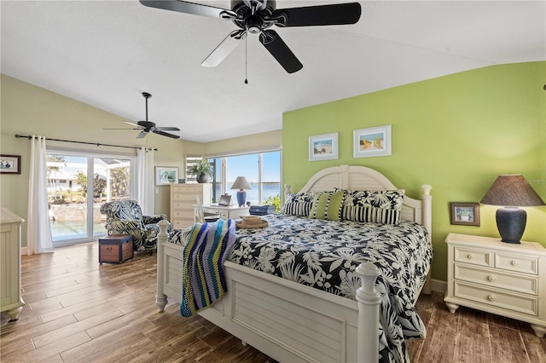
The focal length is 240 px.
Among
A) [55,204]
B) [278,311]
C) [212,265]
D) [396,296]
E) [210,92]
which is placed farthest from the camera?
[55,204]

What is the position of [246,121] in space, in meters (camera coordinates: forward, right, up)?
(4.75, -0.53, 1.19)

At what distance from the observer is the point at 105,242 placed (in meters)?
3.73

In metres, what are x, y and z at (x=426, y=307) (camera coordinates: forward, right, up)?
(2.51, 1.61, -1.32)

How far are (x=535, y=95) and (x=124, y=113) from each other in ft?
21.3

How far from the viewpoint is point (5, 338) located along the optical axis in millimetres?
1946

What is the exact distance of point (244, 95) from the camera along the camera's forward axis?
370 cm

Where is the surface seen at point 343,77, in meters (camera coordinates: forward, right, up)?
(3.06, 0.90, 1.32)

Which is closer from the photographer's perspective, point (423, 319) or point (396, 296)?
point (396, 296)

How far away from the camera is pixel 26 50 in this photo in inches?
130

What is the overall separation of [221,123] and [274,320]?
13.6ft

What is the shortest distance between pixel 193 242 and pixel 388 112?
2.94 meters

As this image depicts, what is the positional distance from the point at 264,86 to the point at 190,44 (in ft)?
3.56

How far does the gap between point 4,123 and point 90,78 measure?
5.84 ft

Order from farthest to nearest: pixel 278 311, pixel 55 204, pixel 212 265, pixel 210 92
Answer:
pixel 55 204, pixel 210 92, pixel 212 265, pixel 278 311

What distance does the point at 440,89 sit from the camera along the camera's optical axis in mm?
2869

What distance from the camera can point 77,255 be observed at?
13.8 feet

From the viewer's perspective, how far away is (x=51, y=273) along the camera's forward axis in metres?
3.35

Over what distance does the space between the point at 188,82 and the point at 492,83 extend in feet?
12.4

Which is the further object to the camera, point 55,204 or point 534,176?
point 55,204

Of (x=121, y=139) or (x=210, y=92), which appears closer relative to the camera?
(x=210, y=92)

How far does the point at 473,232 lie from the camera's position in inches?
105

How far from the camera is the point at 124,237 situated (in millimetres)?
3854
